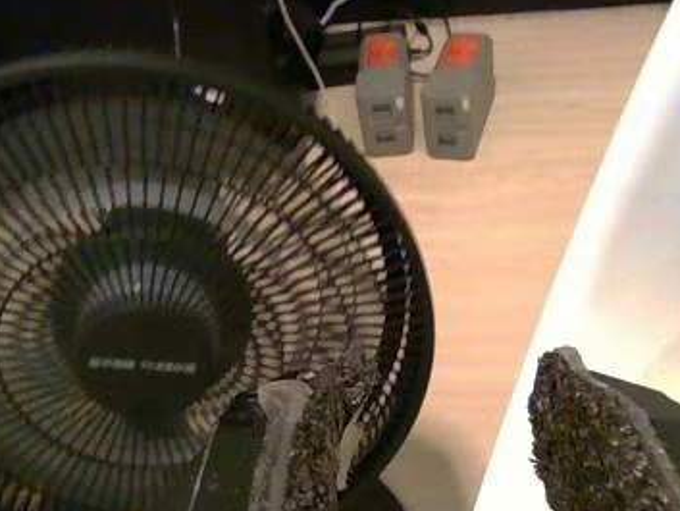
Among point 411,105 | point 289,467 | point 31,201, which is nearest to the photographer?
point 289,467

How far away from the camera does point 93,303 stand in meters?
0.424

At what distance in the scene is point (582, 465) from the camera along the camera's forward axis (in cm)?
8.5

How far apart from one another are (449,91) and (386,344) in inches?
33.21

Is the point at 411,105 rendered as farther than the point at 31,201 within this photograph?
Yes

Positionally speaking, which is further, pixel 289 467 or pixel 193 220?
pixel 193 220

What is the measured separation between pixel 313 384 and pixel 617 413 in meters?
0.034

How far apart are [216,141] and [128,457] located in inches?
8.30

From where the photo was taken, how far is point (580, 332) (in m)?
0.376

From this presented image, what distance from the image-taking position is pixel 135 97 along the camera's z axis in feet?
1.227

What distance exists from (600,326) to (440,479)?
0.554 meters

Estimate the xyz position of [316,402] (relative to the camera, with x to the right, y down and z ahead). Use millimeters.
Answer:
(-3, 16, 87)

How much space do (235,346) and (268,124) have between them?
0.423 ft

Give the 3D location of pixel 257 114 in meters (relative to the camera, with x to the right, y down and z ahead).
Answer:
(-0.039, -0.067, 0.384)

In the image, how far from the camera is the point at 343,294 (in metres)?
0.455

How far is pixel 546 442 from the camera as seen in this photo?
4.06 inches

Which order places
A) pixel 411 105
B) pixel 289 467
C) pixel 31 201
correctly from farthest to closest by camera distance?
pixel 411 105
pixel 31 201
pixel 289 467

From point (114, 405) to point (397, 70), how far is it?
0.913 metres

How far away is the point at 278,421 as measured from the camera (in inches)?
3.21

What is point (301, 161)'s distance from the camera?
405mm

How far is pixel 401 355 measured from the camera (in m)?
0.474

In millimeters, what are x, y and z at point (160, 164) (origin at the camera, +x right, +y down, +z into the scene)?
(-89, -44, 397)

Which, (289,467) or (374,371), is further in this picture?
(374,371)
